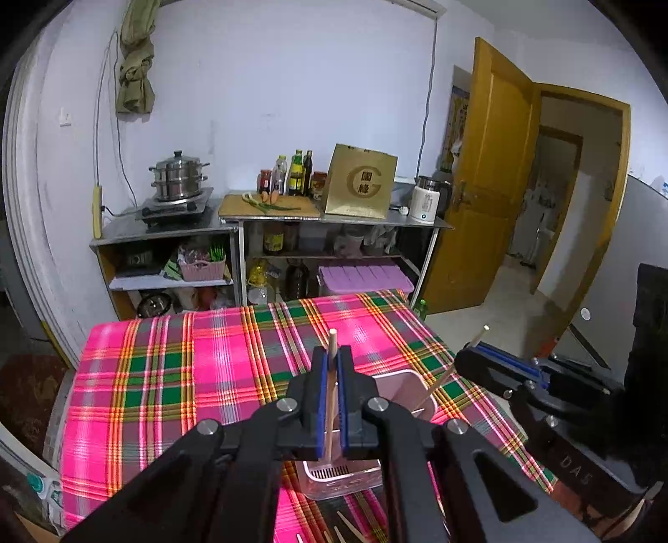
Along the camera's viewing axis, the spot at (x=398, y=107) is 1.27 m out.
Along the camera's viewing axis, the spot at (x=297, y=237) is 1.45 m out.
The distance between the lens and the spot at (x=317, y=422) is 0.07 m.
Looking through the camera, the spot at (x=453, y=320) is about 1.76 m away.
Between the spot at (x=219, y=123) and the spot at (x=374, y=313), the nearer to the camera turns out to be the spot at (x=374, y=313).
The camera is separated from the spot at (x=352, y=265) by 1.58 m.
